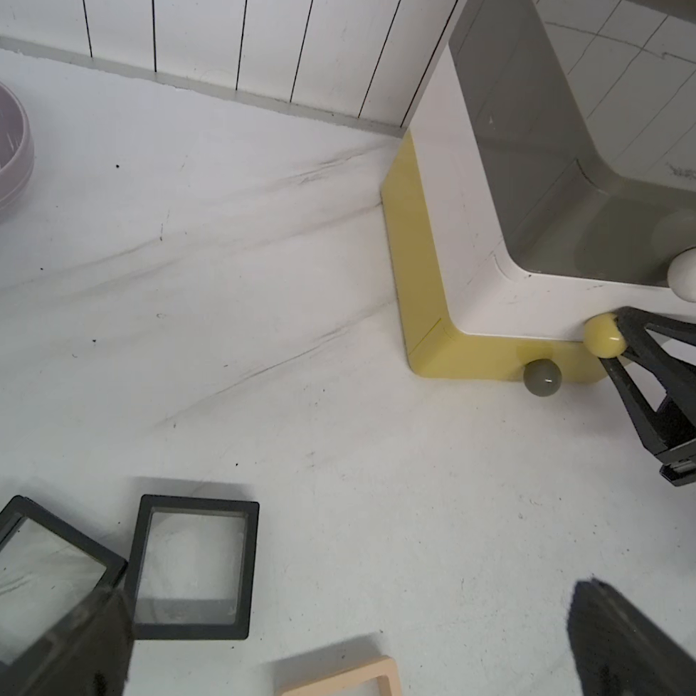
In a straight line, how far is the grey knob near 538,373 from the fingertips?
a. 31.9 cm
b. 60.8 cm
a. 31.9 cm
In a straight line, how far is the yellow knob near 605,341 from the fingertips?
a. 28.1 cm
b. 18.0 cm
a. 28.1 cm
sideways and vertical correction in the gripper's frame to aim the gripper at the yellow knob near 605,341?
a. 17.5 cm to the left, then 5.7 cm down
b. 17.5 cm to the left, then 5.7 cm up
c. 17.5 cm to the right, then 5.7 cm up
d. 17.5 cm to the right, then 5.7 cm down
d. 17.5 cm to the right, then 5.7 cm down
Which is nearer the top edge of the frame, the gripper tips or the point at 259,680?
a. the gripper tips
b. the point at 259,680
a. the gripper tips
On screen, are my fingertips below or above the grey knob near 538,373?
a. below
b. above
a. below
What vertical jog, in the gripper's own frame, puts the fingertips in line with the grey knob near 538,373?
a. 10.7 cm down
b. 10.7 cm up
a. 10.7 cm down
